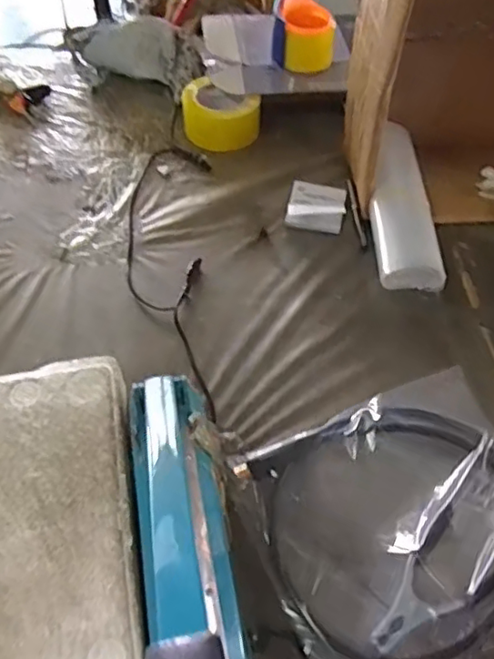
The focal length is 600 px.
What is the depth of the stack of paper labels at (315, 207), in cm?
83.0
